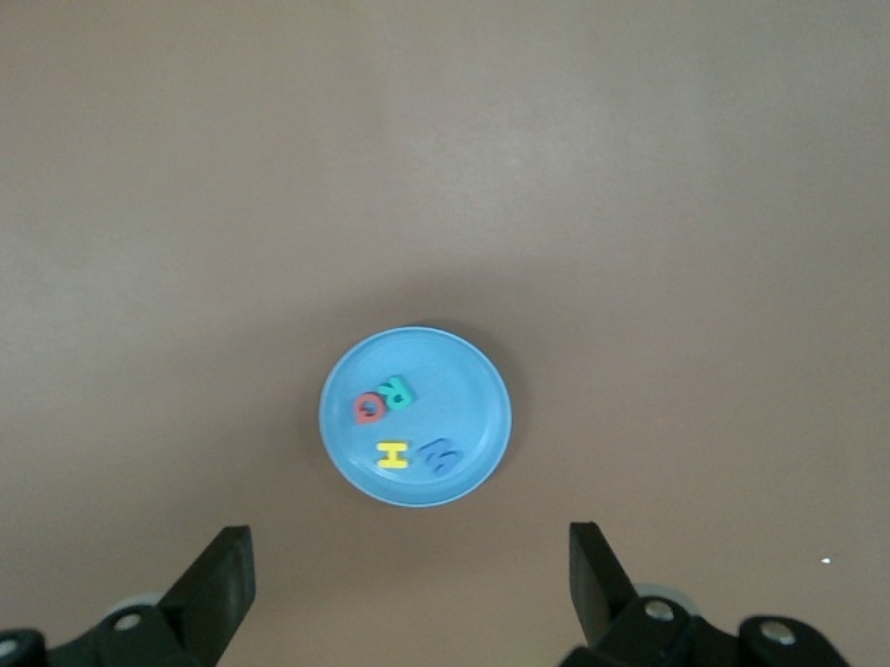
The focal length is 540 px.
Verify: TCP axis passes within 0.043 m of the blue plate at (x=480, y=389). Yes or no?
no

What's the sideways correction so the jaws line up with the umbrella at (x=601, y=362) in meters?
no umbrella visible

